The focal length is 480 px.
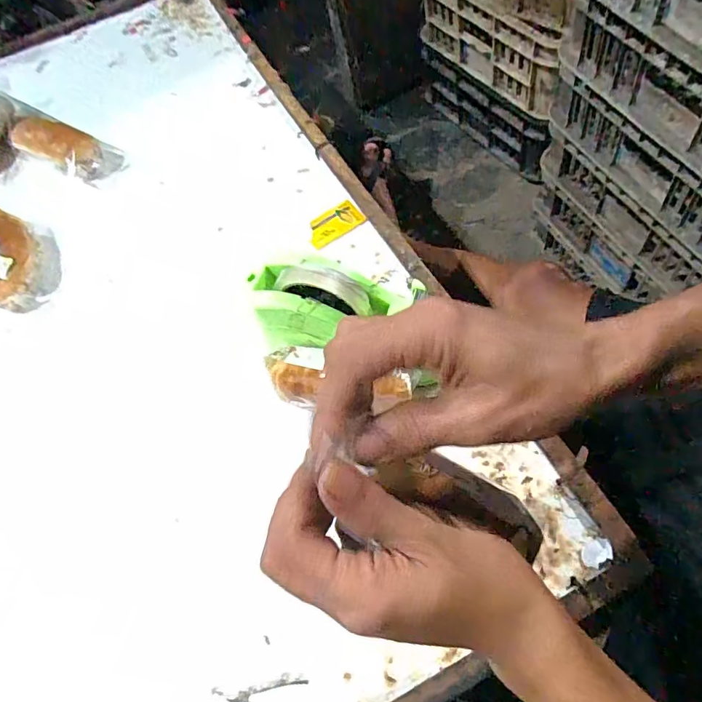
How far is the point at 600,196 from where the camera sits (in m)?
0.699

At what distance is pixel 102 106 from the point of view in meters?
0.849

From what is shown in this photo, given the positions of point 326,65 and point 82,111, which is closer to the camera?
point 82,111

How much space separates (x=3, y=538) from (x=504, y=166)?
1.024 metres

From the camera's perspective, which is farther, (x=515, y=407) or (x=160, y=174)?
(x=160, y=174)

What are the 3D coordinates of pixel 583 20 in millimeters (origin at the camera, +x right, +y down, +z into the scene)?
(279, -385, 568)

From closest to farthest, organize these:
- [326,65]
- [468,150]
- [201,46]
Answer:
[201,46] → [468,150] → [326,65]

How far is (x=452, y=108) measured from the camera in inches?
42.89

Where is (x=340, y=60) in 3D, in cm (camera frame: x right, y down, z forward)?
(-0.9, -65.3, 116.9)

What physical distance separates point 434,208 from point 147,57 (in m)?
0.563

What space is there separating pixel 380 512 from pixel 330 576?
1.23 inches

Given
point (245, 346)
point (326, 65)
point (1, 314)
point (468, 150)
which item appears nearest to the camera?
point (245, 346)

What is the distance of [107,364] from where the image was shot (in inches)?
24.46

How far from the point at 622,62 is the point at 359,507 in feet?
2.068

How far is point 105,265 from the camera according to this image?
677 mm

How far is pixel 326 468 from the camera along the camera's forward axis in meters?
0.187

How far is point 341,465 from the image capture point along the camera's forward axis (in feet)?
0.626

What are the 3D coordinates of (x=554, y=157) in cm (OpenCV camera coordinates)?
(32.2, -29.6, 73.5)

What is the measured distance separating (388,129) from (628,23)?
74.0 centimetres

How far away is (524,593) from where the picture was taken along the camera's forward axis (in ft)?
0.624

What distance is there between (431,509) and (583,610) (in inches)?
10.03

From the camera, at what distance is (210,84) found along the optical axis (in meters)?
0.844

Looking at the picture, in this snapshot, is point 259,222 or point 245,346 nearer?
point 245,346
